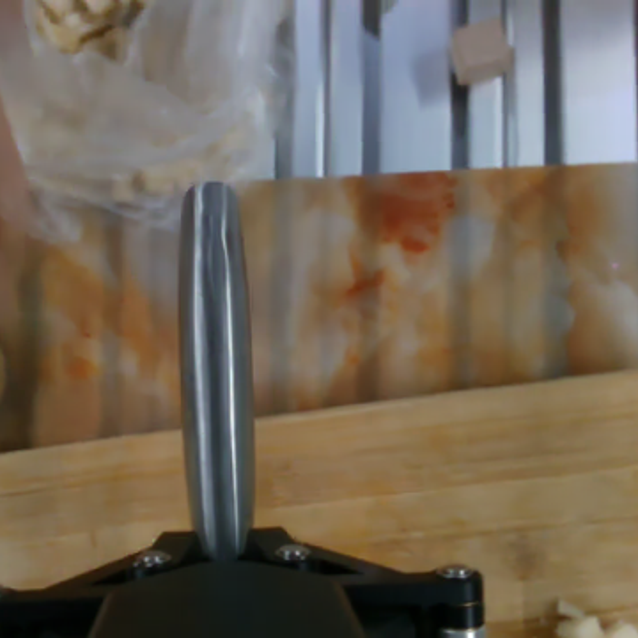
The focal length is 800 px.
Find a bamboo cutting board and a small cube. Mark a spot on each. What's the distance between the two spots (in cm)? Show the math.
Bamboo cutting board: pixel (520, 481), depth ≈ 33.4 cm
Small cube: pixel (481, 52), depth ≈ 34.8 cm
Gap in the image plane ≈ 18.4 cm
Depth gap = 34.8 - 33.4 = 1.4 cm
Distance = sqrt(gap in the image plane^2 + depth gap^2) = sqrt(18.4^2 + 1.4^2) = 18.5 cm
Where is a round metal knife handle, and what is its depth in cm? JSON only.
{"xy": [217, 390], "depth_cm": 15.4}
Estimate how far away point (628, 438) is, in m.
0.330
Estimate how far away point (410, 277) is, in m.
0.363
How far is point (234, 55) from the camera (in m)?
0.323
